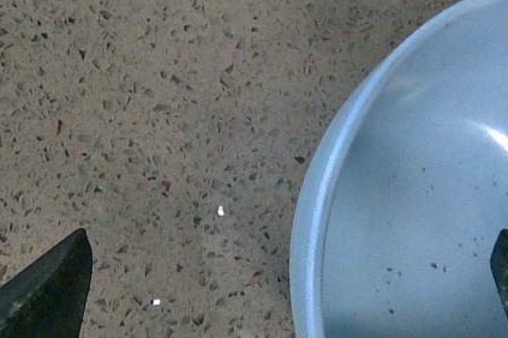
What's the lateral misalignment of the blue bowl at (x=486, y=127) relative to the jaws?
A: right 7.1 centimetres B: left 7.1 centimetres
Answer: A
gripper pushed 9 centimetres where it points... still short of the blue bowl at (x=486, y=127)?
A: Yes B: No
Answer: B
